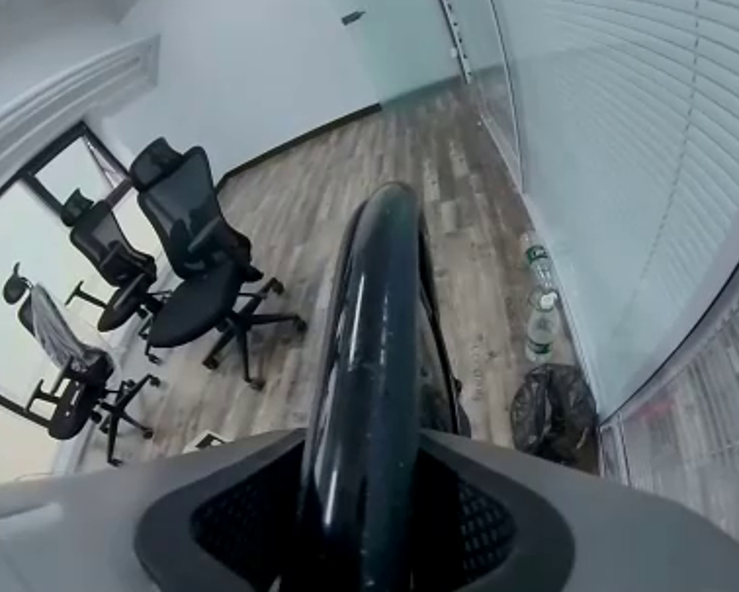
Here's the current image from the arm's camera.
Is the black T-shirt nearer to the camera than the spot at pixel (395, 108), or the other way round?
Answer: This photo doesn't show any black T-shirt.
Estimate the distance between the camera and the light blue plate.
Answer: I don't see the light blue plate anywhere in the frame.
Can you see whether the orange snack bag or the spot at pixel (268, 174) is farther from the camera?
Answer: I don't see an orange snack bag.
